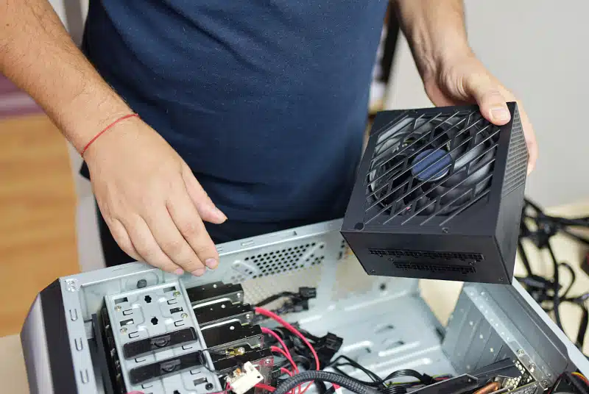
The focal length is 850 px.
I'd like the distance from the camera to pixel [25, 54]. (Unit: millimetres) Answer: ~785 mm
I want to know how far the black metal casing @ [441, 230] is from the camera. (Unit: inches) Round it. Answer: ~27 in
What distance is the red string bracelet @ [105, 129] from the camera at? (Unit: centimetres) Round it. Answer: ~76 cm
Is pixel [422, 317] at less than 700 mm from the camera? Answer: nope
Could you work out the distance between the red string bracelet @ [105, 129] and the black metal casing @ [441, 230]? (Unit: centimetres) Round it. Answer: ~31 cm
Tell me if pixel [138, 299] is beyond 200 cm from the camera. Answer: nope
